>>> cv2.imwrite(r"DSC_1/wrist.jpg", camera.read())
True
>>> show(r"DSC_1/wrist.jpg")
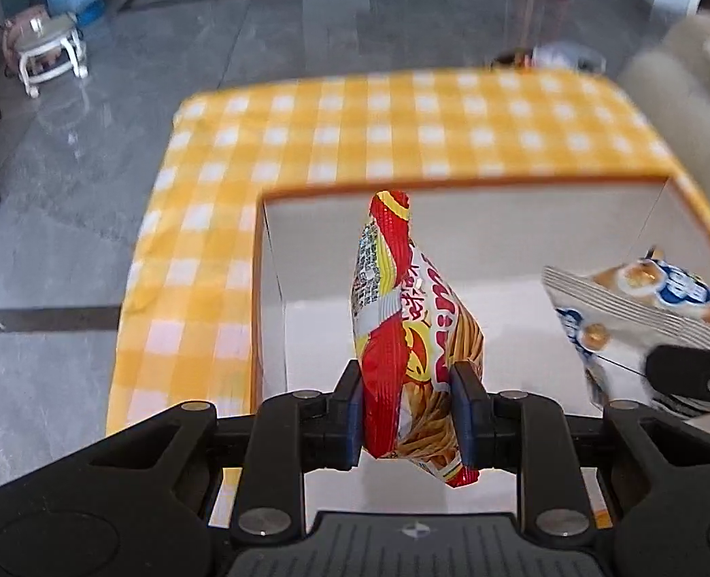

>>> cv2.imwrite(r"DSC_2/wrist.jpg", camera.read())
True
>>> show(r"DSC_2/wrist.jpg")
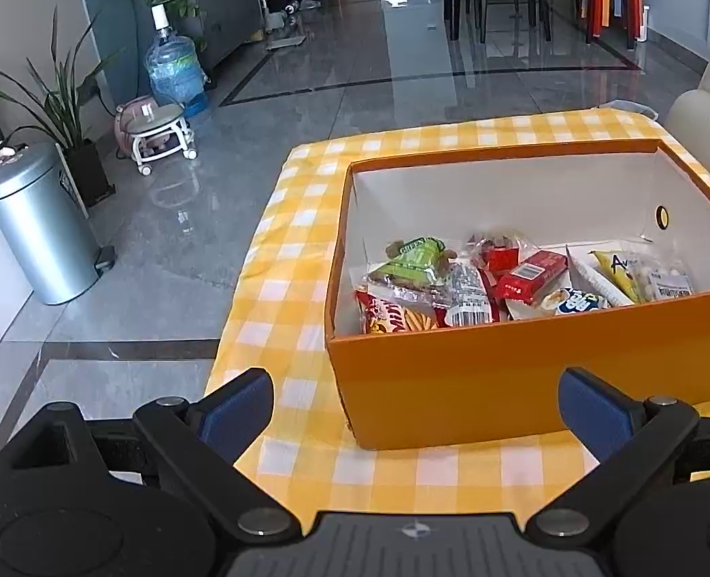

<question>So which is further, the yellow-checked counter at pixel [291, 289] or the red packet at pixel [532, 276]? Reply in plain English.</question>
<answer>The farther one is the yellow-checked counter.</answer>
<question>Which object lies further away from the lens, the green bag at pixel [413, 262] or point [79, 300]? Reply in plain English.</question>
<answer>My answer is point [79, 300].</answer>
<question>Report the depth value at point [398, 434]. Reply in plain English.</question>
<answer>Roughly 32.3 centimetres.</answer>
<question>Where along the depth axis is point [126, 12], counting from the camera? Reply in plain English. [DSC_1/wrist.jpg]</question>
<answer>The camera is 180.6 centimetres from point [126, 12].</answer>
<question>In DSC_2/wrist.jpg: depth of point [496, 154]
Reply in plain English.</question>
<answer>Somewhere near 41.3 centimetres.</answer>
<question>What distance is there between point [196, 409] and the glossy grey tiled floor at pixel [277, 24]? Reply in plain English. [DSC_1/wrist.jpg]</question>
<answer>roughly 181.8 centimetres</answer>
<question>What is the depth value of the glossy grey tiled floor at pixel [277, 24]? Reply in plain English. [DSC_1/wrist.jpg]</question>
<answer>Roughly 162.4 centimetres.</answer>
